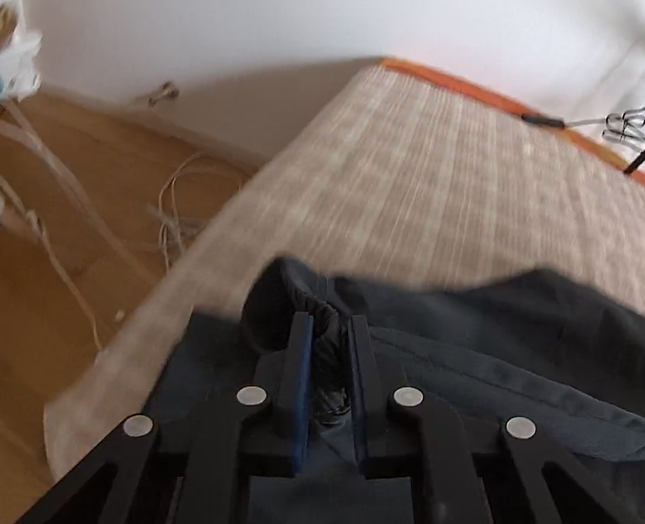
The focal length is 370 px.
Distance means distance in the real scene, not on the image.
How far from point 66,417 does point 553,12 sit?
698mm

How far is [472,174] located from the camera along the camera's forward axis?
1.076 ft

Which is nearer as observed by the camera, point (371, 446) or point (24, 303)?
point (371, 446)

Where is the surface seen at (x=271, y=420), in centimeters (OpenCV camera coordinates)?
(-1.1, 3.4, 7.4)

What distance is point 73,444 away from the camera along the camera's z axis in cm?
15.3

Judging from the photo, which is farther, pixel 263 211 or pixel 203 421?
pixel 263 211

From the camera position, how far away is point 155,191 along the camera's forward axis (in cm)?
74.0

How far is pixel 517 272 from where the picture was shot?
0.849ft

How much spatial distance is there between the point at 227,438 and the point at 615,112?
26.55 inches

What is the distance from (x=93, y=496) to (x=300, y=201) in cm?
24.7

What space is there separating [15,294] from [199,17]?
665 millimetres

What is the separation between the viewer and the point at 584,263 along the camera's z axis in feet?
0.91

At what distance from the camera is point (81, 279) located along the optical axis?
58.4 centimetres

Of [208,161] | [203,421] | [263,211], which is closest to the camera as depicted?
[203,421]

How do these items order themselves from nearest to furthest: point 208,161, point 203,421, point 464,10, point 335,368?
point 203,421 → point 335,368 → point 464,10 → point 208,161

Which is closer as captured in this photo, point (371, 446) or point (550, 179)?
point (371, 446)

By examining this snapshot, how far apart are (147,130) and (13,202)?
0.49 m

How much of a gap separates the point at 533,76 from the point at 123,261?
78.9 cm

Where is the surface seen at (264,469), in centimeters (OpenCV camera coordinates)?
(-1.2, 4.2, 6.5)

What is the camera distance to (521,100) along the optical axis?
49.4cm

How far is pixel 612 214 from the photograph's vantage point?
0.33 meters

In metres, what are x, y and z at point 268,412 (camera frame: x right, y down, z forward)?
(-0.012, 0.033, 0.075)

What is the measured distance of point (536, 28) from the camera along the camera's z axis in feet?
1.30
